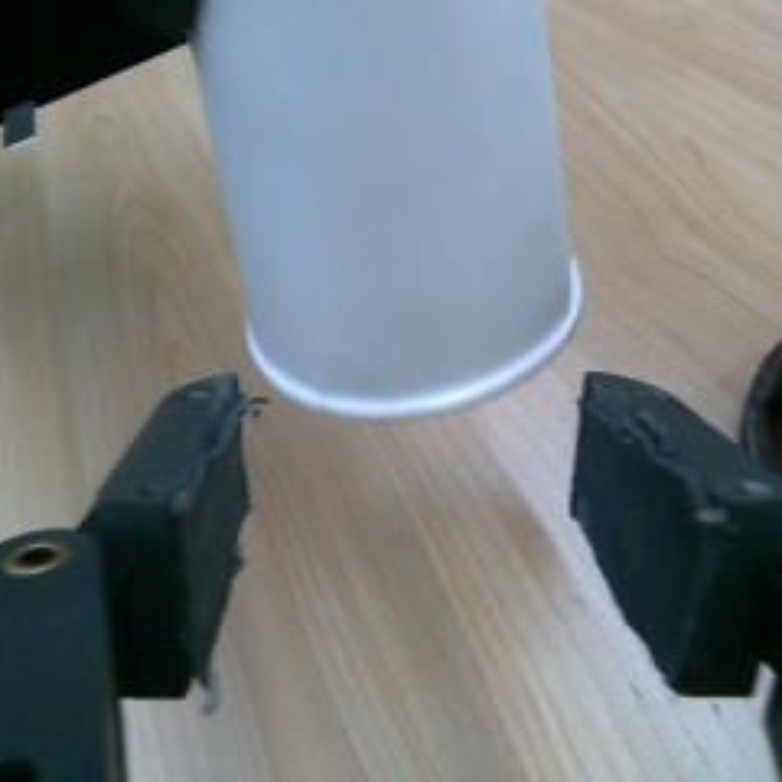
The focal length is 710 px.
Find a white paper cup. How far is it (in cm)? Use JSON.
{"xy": [382, 115], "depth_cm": 10.8}
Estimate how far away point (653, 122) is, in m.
0.303
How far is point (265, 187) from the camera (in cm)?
12.0
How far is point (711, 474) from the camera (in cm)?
7.4
